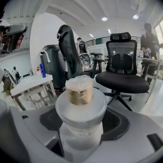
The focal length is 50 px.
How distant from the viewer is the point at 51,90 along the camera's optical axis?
1.846ft

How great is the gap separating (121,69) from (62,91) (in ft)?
4.003

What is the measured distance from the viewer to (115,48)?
587 millimetres

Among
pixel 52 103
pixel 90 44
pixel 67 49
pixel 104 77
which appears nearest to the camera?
pixel 104 77

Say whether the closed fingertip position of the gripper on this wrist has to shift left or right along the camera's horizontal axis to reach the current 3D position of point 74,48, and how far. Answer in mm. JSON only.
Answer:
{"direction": "left", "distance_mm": 74}

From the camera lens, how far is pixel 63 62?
37.81 inches

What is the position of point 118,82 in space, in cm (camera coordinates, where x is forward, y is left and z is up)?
(33.9, -30.6, -1.0)

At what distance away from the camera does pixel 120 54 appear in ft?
1.851

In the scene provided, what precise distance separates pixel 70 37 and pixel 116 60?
726 mm

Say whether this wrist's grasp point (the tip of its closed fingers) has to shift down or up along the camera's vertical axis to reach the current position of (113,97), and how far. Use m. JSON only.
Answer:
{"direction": "down", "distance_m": 0.173}

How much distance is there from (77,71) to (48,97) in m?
1.050

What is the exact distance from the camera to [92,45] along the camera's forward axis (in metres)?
5.237

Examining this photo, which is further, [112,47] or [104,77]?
[112,47]

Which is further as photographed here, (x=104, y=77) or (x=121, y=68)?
(x=121, y=68)

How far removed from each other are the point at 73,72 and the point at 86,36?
7420mm

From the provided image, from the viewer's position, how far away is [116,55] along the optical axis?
60.4 centimetres

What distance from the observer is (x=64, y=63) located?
38.54 inches

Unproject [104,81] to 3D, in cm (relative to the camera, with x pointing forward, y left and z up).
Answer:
(41.4, -21.0, 0.4)

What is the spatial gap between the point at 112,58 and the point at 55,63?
1040 mm

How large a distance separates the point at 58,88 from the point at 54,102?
321 mm

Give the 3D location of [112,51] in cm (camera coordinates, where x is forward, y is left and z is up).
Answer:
(62.9, -51.6, 50.9)

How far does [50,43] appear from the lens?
1.552 meters

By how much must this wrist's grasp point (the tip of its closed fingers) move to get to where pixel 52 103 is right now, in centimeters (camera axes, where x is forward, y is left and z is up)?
(77.0, 62.3, -41.9)

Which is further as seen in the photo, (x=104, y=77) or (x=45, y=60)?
(x=45, y=60)

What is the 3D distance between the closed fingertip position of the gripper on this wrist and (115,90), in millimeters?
390

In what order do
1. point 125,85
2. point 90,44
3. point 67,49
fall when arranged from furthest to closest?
point 90,44 → point 67,49 → point 125,85

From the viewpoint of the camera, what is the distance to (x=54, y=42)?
1735 mm
